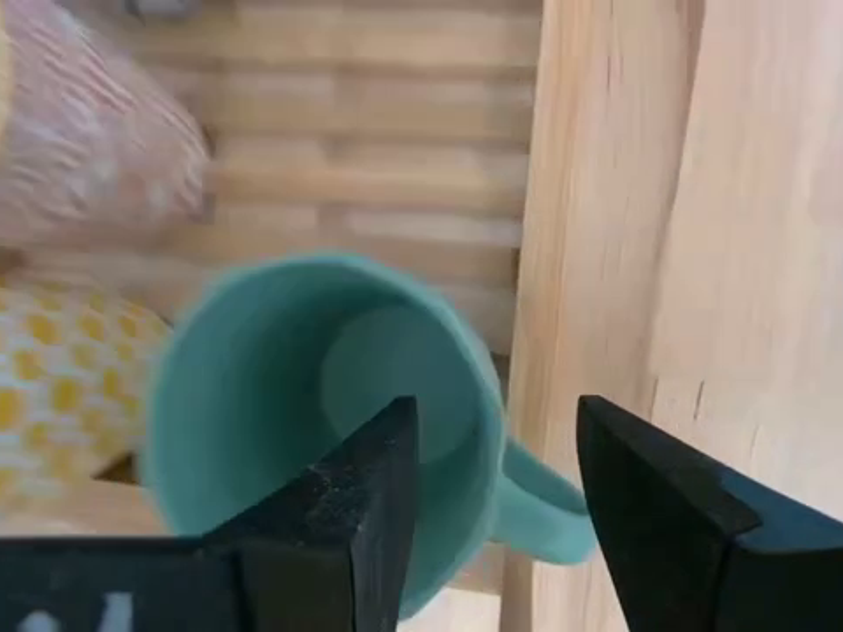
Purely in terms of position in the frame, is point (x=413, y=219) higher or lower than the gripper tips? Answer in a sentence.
Point (x=413, y=219) is higher in the frame.

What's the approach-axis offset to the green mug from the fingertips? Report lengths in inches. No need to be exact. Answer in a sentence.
The approach-axis offset between the TCP and the green mug is 4 inches.

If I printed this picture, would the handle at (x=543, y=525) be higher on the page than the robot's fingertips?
No.

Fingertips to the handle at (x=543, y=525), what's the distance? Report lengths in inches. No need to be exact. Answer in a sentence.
Distance from the claw tips to the handle at (x=543, y=525) is estimated at 2 inches.

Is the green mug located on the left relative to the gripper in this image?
yes

